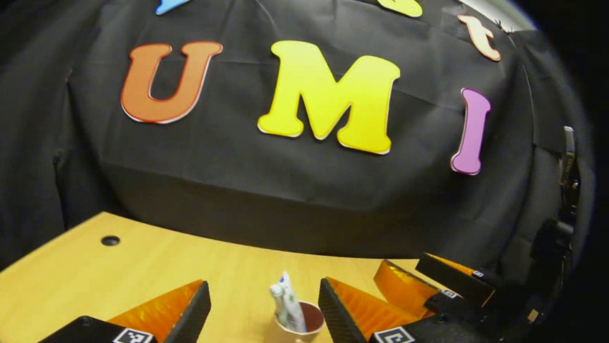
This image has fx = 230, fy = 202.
Q: Please identify which of pixel x=382, y=49 and pixel x=133, y=302 is nearest the camera. Tell me briefly.
A: Depth-wise, of pixel x=382, y=49 and pixel x=133, y=302, the nearer is pixel x=133, y=302.
Q: Estimate the camera's range to pixel x=185, y=293. Answer in mm. Tell me briefly.
A: In camera coordinates, pixel x=185, y=293 has a depth of 102 mm.
Q: Find the difference in distance from the camera, pixel x=291, y=77 versus pixel x=255, y=283. Answer in mm. Answer in a sentence.
A: The depth of pixel x=291, y=77 exceeds that of pixel x=255, y=283 by 105 mm.
Q: How far is pixel x=226, y=185 from where the picture was taken in mm? Tell me briefly.
A: Pixel x=226, y=185 lies at roughly 481 mm from the camera.
